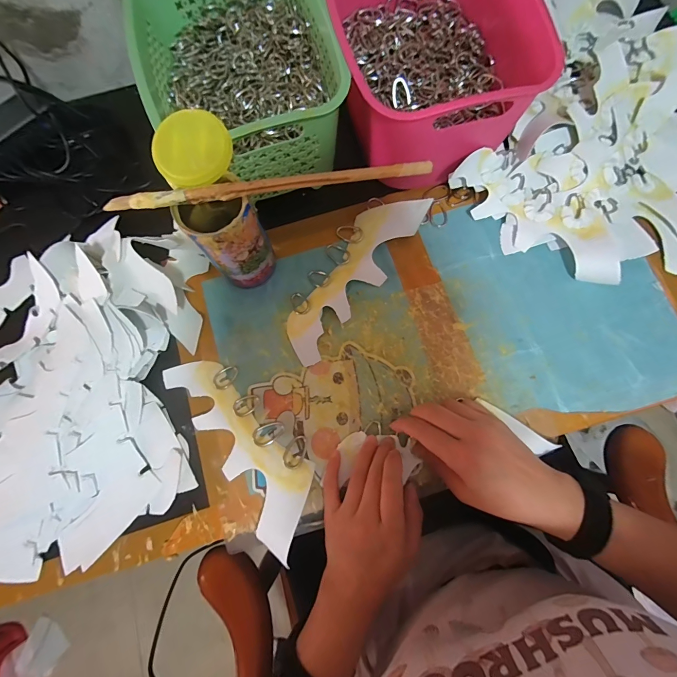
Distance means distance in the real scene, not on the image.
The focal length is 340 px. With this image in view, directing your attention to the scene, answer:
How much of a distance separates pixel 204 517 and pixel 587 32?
707 mm

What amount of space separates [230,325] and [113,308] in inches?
4.73

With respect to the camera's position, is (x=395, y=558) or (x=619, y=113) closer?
(x=395, y=558)

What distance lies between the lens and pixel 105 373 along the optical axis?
13.68 inches

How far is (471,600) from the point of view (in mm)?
287

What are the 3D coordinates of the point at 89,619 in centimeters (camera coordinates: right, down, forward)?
(-74.2, 83.8, 101.4)

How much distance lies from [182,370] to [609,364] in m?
0.47

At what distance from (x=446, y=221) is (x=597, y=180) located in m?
0.17

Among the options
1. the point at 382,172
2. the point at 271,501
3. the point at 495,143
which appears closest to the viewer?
the point at 382,172

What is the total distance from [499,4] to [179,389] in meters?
0.55

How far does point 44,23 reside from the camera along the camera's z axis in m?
0.40

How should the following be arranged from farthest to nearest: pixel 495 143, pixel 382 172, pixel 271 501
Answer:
pixel 495 143
pixel 271 501
pixel 382 172

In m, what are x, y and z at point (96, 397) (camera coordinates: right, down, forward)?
(-0.244, 0.060, 0.344)

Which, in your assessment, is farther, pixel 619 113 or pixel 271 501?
pixel 619 113

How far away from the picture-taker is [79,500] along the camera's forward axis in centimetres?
34.5

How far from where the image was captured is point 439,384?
364 mm

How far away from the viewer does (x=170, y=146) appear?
11.20 inches

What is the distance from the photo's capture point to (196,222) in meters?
0.33

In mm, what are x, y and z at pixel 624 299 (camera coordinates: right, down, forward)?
(321, -44, 382)

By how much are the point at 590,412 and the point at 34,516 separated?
0.57 m

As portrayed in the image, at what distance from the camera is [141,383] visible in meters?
0.36

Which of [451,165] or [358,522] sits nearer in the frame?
[358,522]

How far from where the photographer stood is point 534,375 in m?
0.36
